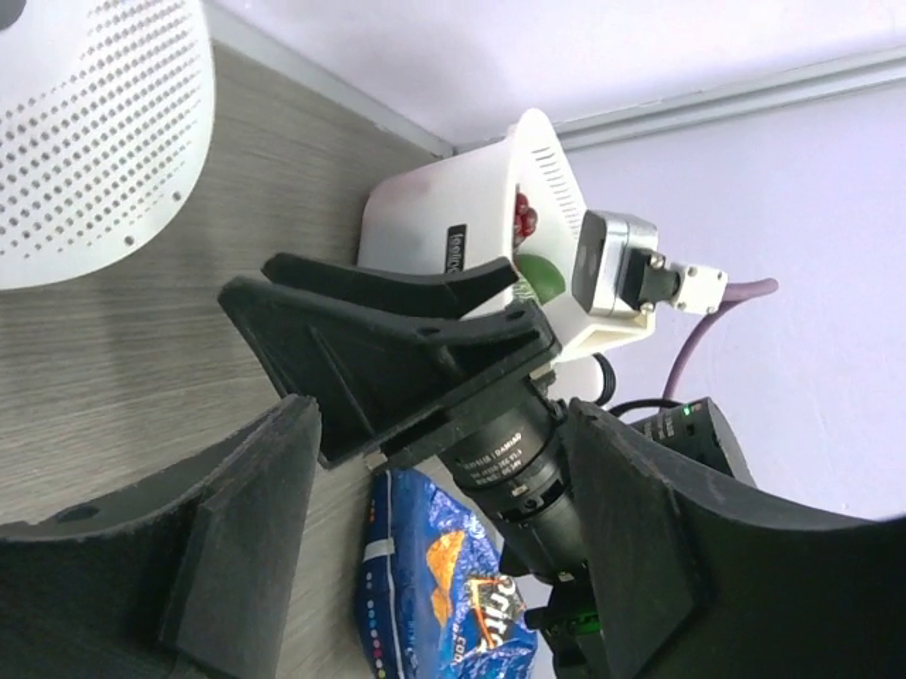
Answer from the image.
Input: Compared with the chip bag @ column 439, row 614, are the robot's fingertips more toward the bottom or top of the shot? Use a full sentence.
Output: The robot's fingertips are closer to the top edge than the chip bag @ column 439, row 614.
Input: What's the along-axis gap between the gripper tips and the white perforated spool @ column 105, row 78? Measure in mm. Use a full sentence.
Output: Moving straight along its axis, the tool tip reaches the level of the white perforated spool @ column 105, row 78 after 113 mm.
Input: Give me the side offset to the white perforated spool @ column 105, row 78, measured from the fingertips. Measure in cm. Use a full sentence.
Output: Measured left/right from the fingertips, the white perforated spool @ column 105, row 78 sits 11.7 cm to the left.
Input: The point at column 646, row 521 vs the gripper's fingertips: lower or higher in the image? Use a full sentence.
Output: The point at column 646, row 521 is lower in the image.
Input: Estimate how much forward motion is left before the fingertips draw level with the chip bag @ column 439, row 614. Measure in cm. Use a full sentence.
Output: The remaining forward travel before the fingers are even with the chip bag @ column 439, row 614 is 4.0 cm.
